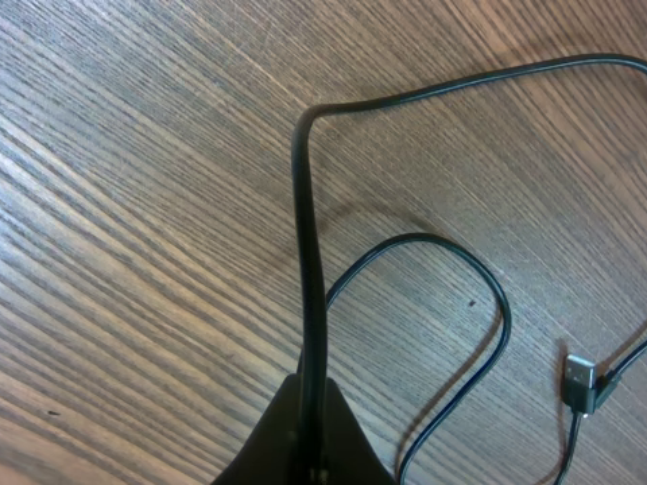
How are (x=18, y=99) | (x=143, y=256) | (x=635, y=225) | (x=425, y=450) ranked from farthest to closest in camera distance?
(x=425, y=450), (x=635, y=225), (x=143, y=256), (x=18, y=99)

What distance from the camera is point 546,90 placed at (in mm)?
165

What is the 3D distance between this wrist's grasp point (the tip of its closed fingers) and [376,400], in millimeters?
115

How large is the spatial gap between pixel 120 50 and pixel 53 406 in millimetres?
137

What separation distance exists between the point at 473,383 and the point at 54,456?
18.6 centimetres

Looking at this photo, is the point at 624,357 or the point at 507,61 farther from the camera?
the point at 624,357

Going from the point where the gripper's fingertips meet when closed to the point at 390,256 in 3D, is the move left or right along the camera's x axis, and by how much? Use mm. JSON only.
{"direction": "right", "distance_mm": 29}

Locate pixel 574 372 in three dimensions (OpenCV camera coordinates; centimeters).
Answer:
(12.5, 6.5, 21.7)

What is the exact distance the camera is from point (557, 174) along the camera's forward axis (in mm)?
178

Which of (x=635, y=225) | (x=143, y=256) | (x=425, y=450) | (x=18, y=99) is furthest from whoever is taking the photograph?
(x=425, y=450)

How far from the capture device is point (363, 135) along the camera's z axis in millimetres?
157

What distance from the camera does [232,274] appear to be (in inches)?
6.52

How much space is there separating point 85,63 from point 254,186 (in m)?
0.064

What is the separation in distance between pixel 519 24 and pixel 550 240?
0.088 meters

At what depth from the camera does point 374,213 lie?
0.168 meters

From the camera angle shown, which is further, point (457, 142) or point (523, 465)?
point (523, 465)

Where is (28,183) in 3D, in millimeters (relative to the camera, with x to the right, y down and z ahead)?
(-97, -19, 141)

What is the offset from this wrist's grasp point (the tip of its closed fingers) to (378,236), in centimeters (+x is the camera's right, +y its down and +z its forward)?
(2.4, -3.6, 7.7)

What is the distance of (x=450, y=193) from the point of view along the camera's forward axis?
17.1cm

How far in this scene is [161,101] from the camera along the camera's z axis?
0.461 feet

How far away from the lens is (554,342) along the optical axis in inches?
8.21

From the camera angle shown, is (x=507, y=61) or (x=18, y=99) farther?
(x=507, y=61)

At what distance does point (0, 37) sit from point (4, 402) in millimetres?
132

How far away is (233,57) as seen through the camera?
14.0cm

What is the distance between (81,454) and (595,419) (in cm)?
25.2

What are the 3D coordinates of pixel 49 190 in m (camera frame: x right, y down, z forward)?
(-0.091, -0.017, 0.143)

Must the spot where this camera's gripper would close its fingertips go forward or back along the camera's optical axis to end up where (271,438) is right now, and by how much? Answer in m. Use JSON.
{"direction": "back", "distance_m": 0.030}
